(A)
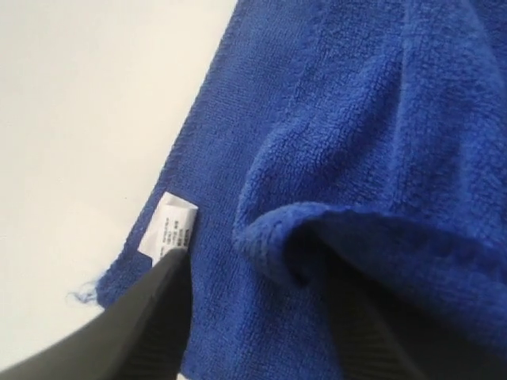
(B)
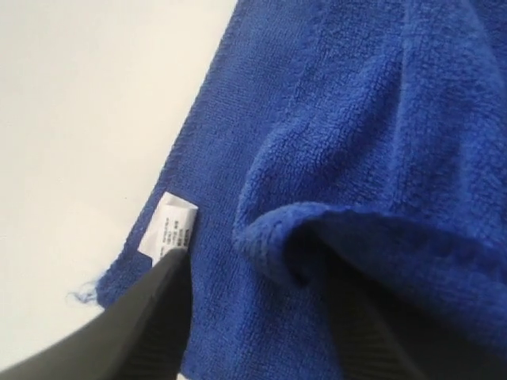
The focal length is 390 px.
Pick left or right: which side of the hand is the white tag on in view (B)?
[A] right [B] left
B
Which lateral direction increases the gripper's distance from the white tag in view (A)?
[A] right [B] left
A
